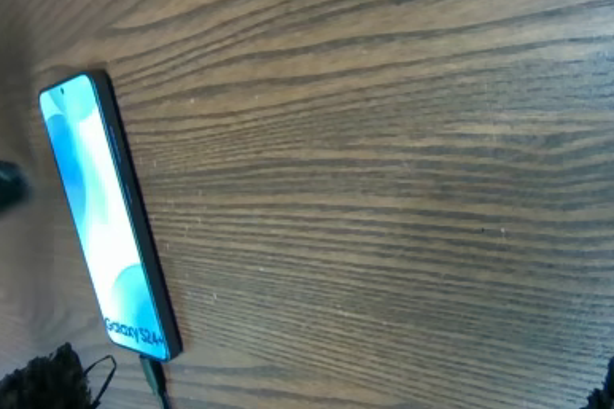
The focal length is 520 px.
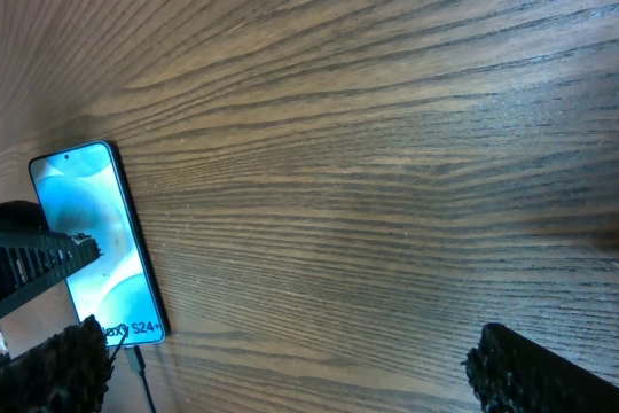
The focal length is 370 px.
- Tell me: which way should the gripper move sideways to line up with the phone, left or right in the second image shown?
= left
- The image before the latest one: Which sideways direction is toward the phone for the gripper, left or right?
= left
